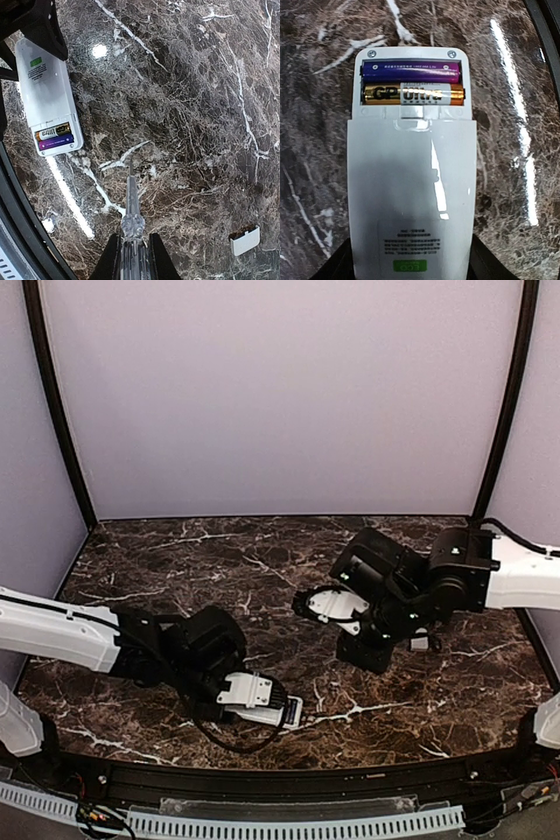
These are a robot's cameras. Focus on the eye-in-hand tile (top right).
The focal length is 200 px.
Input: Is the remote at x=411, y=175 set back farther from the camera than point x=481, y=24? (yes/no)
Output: No.
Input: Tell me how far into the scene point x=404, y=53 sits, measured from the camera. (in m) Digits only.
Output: 0.084
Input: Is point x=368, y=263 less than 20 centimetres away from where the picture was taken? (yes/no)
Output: Yes.
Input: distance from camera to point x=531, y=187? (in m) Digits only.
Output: 0.119
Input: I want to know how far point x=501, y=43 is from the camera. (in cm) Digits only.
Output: 11.8
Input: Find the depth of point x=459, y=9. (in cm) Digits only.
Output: 12.2
